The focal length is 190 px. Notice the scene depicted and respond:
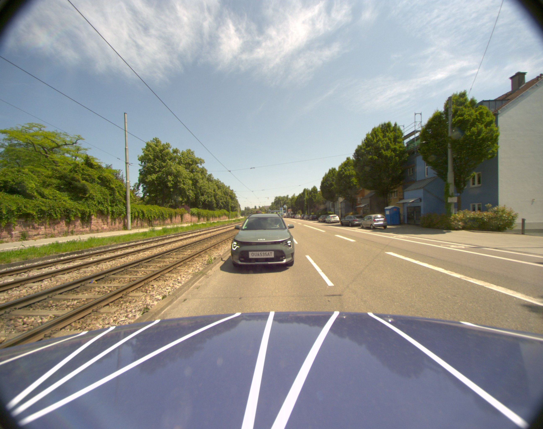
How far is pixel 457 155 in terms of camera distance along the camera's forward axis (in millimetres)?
14511

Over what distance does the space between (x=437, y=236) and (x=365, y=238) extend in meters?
6.09

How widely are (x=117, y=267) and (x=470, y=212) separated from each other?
2316 centimetres

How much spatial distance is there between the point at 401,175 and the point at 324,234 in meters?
16.5

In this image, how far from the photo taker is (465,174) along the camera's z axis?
1517cm

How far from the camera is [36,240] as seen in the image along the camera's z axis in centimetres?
1163

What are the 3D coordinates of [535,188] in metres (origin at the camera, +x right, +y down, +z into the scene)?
(20.85, -2.21, 15.14)

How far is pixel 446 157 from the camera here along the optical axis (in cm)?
1697

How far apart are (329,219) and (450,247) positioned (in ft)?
84.4

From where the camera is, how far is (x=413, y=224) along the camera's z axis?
2211cm

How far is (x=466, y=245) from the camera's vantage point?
32.5ft

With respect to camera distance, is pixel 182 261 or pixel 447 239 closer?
pixel 182 261

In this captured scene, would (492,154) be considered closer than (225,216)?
Yes

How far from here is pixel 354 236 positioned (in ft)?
43.5

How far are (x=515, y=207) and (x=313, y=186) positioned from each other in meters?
53.2

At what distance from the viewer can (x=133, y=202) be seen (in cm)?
2273

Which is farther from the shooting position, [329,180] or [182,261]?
[329,180]

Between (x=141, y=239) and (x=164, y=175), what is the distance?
1094 inches

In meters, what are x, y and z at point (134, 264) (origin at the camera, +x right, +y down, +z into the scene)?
(-5.08, 1.78, 7.02)

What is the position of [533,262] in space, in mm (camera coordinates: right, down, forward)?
(8671, 1521, 6339)

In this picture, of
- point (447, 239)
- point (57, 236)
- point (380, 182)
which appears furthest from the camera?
point (380, 182)

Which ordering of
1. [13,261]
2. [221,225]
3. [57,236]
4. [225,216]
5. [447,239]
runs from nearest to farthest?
1. [13,261]
2. [447,239]
3. [57,236]
4. [221,225]
5. [225,216]

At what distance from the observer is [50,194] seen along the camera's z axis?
12.7m
